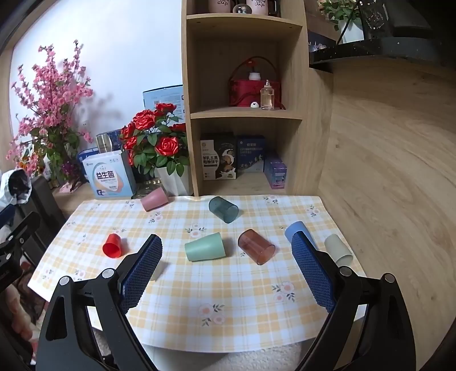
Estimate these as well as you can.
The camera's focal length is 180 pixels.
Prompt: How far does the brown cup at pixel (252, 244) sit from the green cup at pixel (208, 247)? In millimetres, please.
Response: 119 millimetres

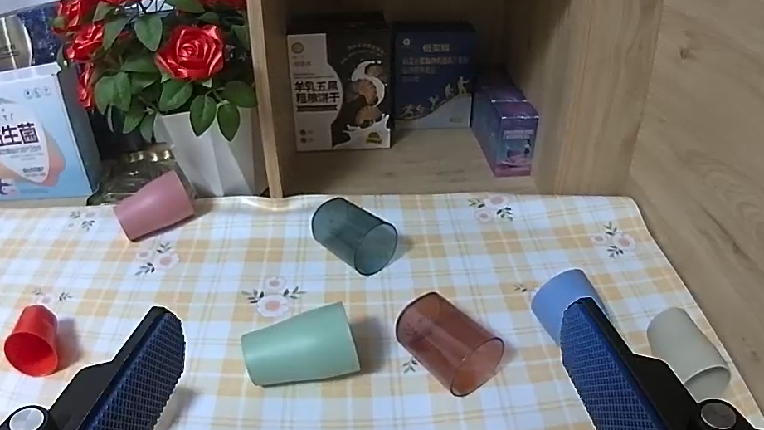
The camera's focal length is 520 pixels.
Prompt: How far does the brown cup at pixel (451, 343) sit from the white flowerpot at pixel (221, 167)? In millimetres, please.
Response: 432 millimetres

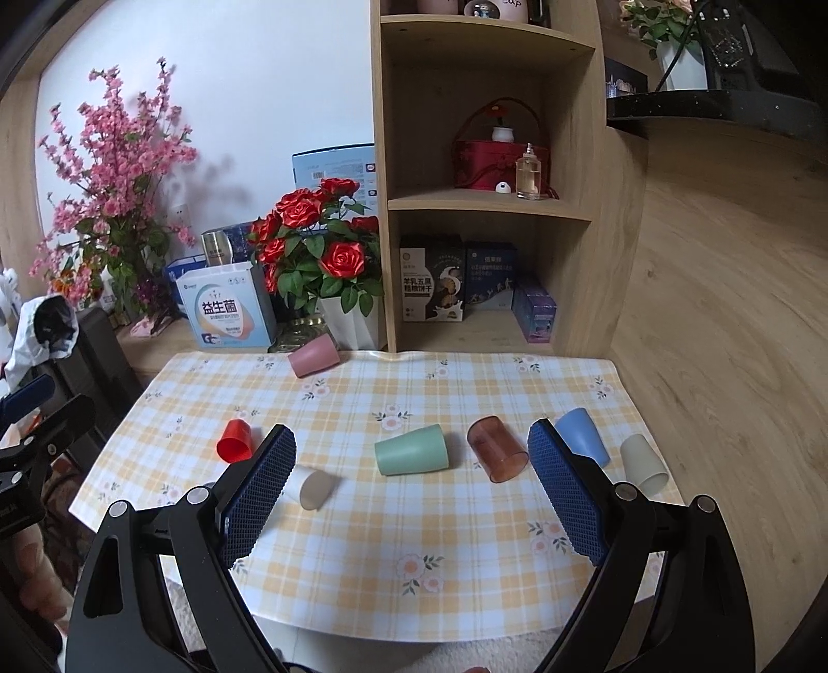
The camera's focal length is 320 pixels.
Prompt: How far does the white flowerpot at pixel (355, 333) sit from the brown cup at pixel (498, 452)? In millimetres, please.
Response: 423 millimetres

